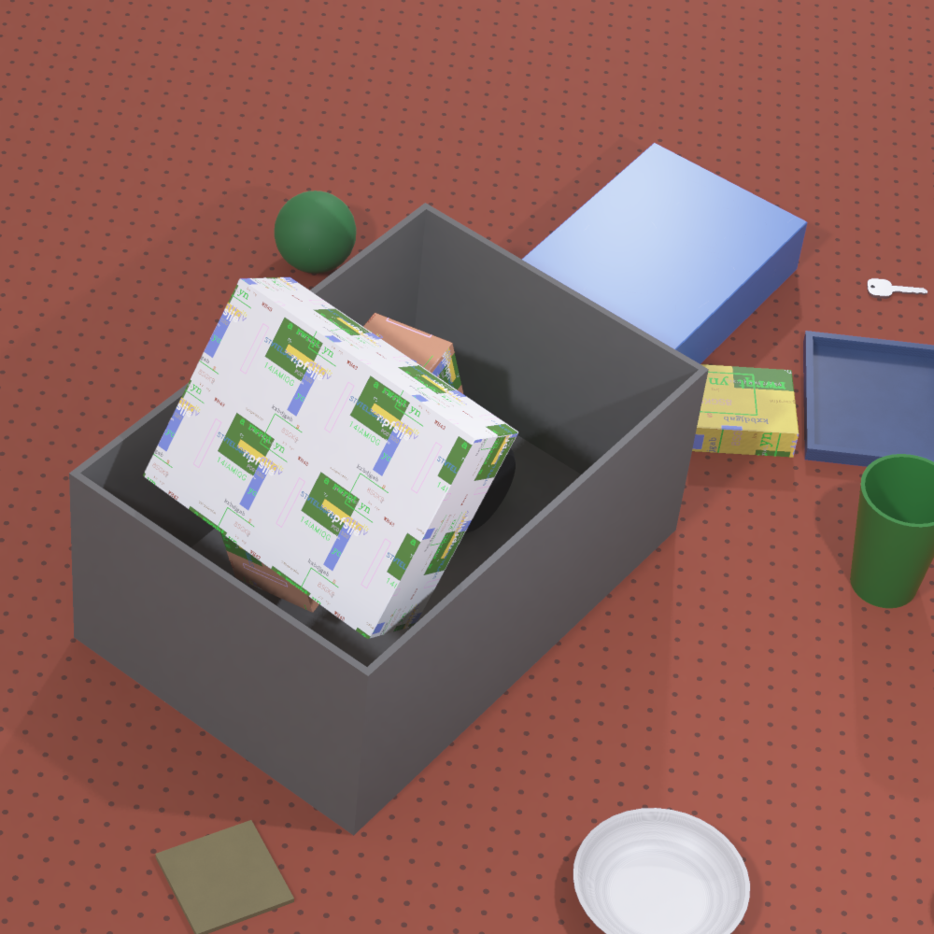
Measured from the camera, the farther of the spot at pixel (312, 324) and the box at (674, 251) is the box at (674, 251).
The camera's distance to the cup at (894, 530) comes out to 1.99 meters.
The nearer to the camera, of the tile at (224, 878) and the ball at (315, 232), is the tile.
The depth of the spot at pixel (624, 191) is 2.28 meters.
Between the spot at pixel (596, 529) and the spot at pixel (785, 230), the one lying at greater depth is the spot at pixel (785, 230).
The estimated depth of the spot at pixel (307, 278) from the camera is 2.26 meters.
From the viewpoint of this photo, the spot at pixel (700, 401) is 1.99 meters away.
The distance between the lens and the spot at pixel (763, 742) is 1.96 meters.
